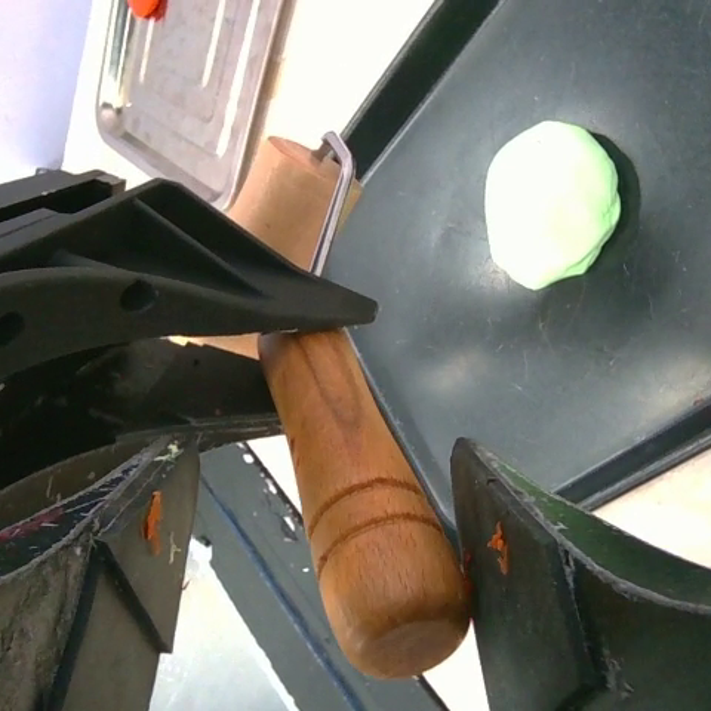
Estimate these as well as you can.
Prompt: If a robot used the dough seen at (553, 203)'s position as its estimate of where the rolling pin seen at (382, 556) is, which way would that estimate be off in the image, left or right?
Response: Right

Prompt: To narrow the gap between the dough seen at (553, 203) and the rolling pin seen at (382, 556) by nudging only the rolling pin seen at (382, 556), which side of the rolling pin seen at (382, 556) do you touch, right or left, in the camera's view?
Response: Left

